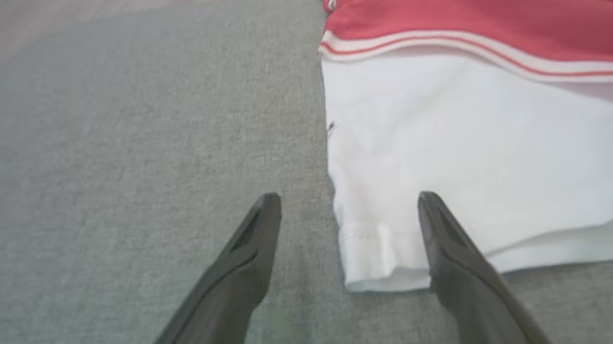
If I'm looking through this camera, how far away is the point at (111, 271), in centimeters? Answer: 12 cm
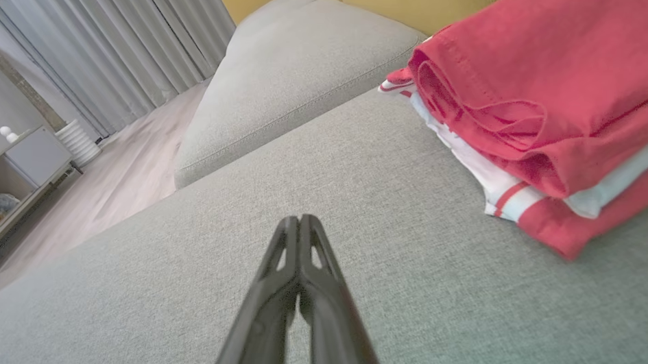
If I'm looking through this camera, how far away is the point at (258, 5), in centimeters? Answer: 265 cm
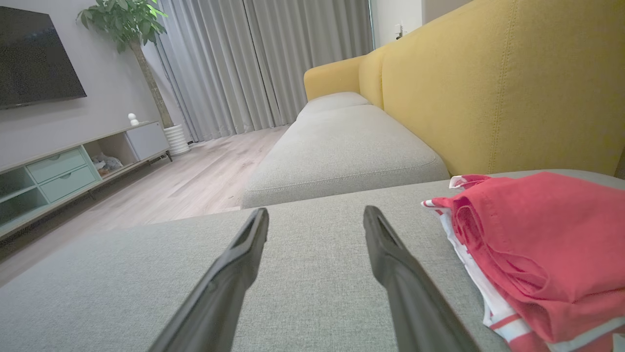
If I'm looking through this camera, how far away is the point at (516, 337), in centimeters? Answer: 15 cm
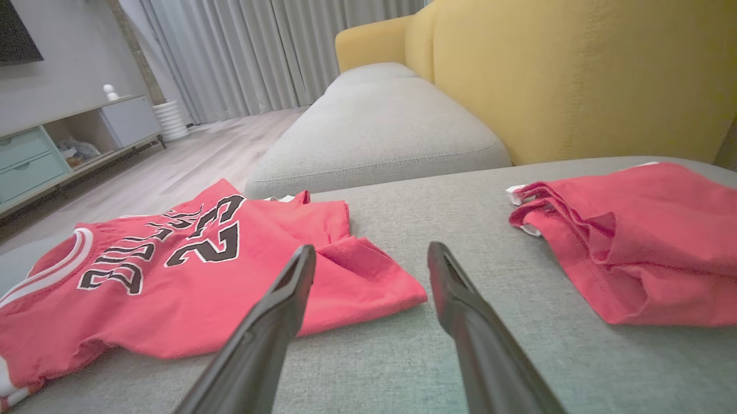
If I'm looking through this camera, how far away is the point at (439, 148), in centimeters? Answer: 54 cm
